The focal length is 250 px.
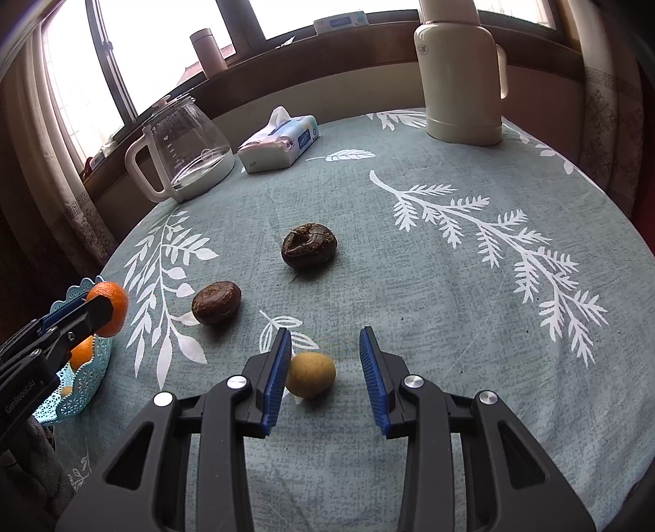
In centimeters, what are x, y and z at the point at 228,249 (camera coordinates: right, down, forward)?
(-10.2, -2.2, 25.1)

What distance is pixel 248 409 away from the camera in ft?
0.225

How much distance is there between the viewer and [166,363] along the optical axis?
171mm

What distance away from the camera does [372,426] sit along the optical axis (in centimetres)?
10.9

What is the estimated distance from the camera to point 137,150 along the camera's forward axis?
318 millimetres

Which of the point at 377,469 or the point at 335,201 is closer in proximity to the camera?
the point at 377,469

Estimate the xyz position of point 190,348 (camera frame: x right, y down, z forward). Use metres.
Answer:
(-0.109, 0.064, 0.176)

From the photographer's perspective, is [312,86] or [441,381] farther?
[312,86]

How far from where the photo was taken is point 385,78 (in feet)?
1.529

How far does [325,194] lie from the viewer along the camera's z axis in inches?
10.40

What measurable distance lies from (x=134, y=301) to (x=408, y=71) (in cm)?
70.8

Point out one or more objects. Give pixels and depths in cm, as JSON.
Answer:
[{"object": "small yellowish-tan fruit", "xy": [311, 375], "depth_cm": 11.9}]

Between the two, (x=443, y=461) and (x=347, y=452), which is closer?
(x=443, y=461)

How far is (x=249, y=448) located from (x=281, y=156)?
358 mm

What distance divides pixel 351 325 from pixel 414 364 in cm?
4.6

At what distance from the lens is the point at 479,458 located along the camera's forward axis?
4.5cm

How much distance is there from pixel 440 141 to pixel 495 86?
0.129 meters

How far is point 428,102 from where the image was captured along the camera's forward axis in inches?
11.59
